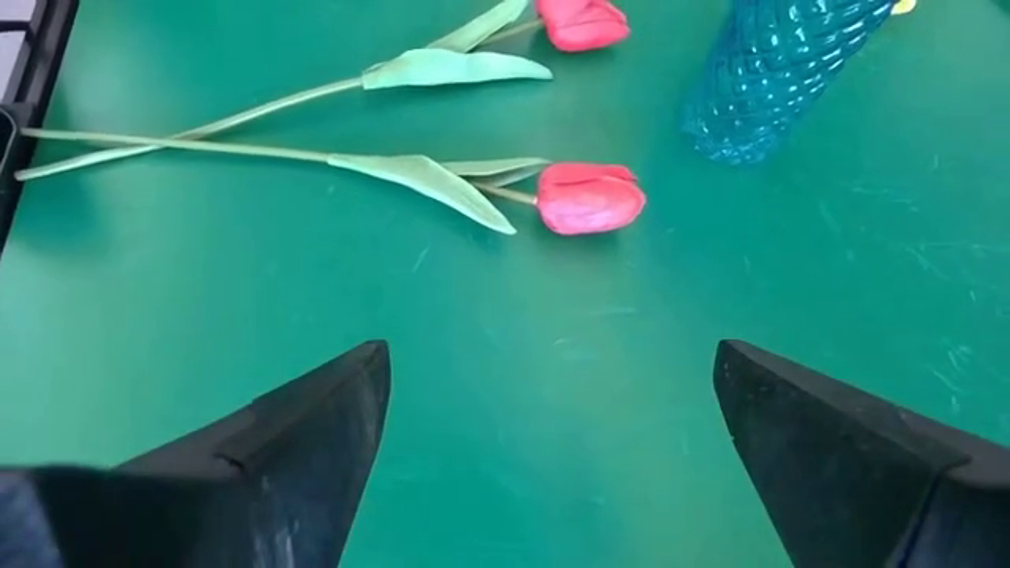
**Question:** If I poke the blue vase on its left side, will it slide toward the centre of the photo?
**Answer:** no

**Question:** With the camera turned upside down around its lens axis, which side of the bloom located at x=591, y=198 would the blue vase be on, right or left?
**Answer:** left

